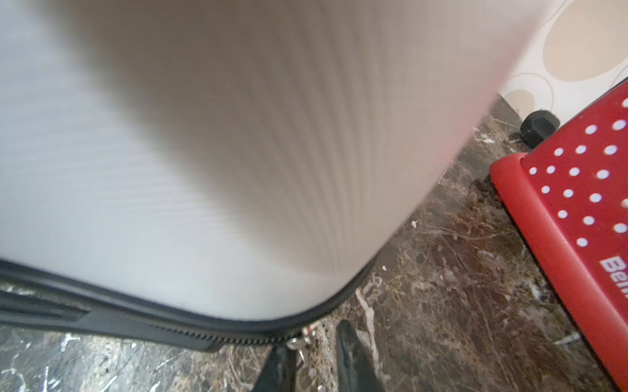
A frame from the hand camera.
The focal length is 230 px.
Question: In three-dimensional space, how far apart are the point at (575, 57) and the point at (560, 71)? I need it in centimeters. No need to be exact.
Answer: 2

Question: Which of these is closer to the viewer: the point at (575, 57) or the point at (235, 355)?
Answer: point at (235, 355)

Question: Give me the range from the camera to the point at (510, 384). I need it in centimeters. No need to be exact.
Answer: 17

Question: Who's farther from the camera here, the point at (451, 245) or the point at (319, 331)?
Answer: point at (451, 245)

Question: Depth to the point at (560, 71), please. I need it in centimeters. No need to be exact.
Answer: 34

Question: Along the viewing direction, how far away is the point at (91, 352)? I need it in centimeters. No need to be exact.
Answer: 15

